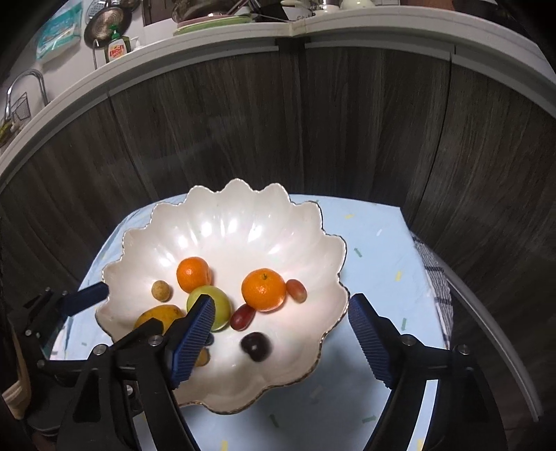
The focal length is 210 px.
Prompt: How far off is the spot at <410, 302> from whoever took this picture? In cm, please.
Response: 21 cm

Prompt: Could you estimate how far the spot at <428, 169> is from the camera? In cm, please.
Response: 26 cm

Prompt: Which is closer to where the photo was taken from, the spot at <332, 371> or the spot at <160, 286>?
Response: The spot at <332, 371>

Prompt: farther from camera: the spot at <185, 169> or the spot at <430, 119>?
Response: The spot at <185, 169>

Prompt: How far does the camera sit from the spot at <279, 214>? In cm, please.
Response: 27 cm

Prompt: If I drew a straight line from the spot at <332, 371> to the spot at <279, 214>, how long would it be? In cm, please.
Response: 19 cm

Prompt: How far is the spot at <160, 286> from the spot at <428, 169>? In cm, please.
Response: 41 cm

